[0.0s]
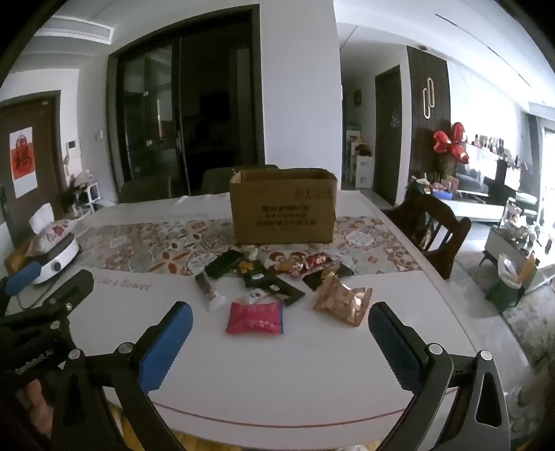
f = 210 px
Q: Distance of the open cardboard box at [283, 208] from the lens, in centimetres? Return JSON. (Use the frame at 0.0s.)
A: {"value_cm": 45}
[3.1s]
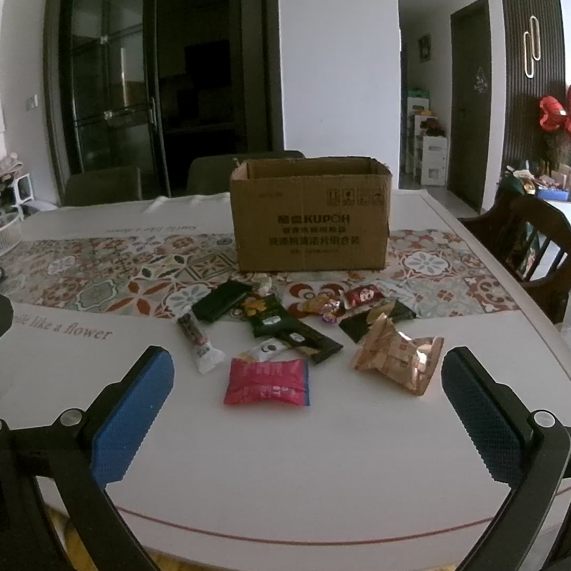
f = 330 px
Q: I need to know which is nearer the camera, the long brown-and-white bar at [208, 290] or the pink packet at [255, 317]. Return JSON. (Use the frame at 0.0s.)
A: {"value": "pink packet"}
